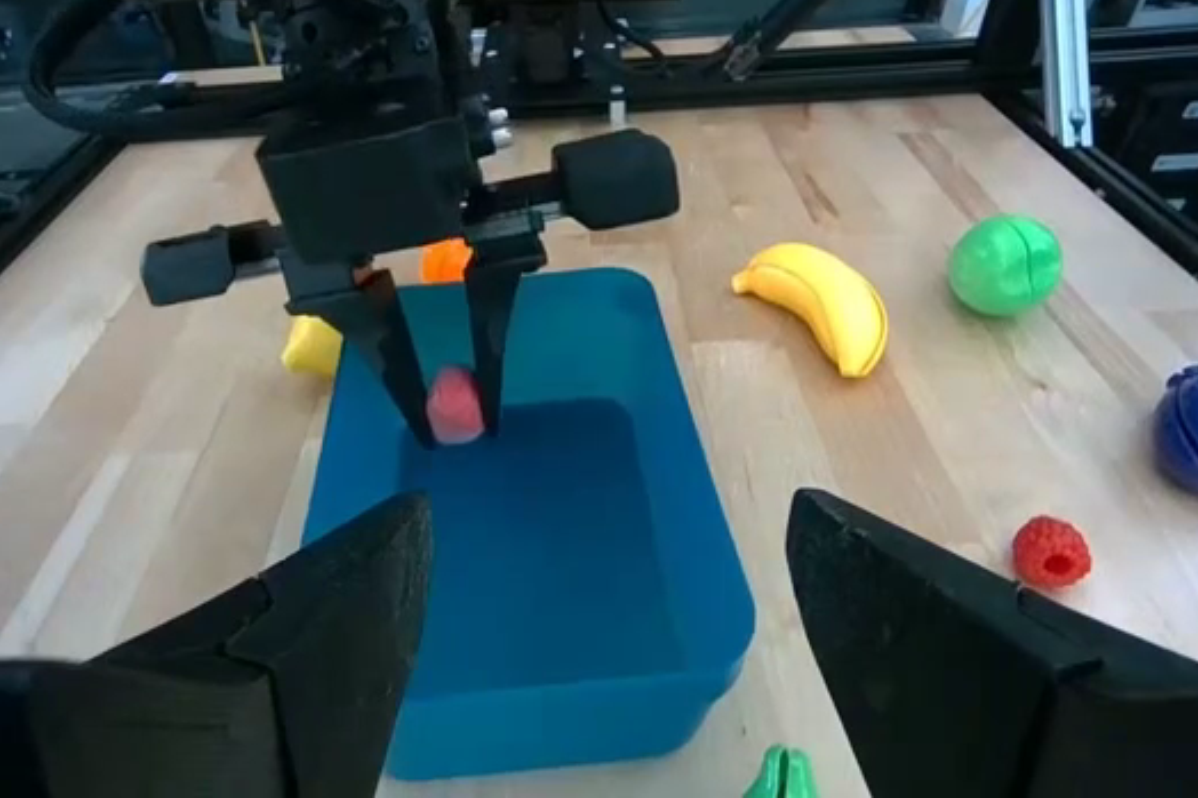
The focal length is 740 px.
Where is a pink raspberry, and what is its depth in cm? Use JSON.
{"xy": [453, 405], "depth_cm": 28.5}
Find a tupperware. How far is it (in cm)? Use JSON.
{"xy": [586, 545], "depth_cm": 29.0}
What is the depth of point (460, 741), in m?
0.20
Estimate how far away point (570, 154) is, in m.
0.24
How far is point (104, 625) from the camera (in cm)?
27.7
